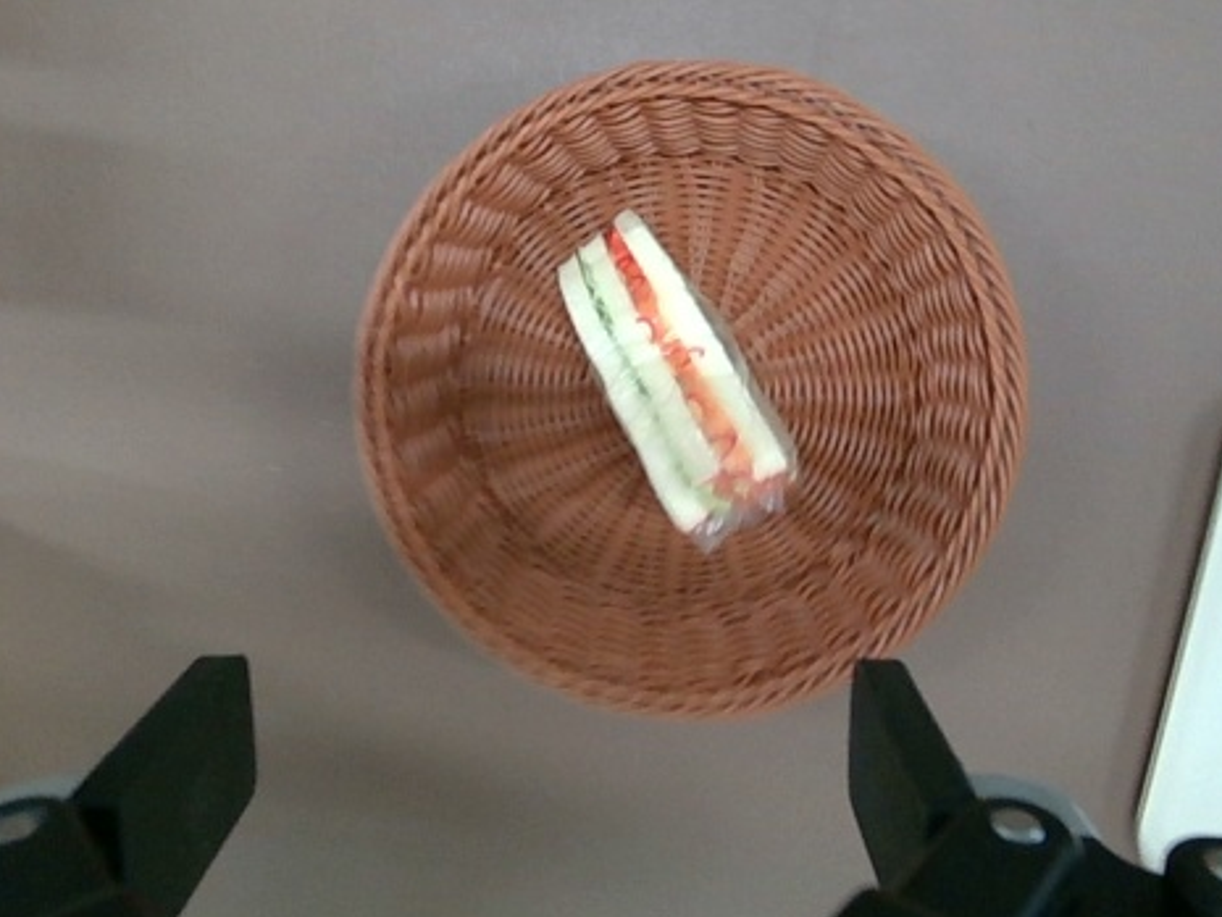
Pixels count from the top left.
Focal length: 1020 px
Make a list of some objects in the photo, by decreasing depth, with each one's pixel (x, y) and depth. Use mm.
1. brown wicker basket: [858, 282], 477 mm
2. wrapped sandwich: [710, 447], 382 mm

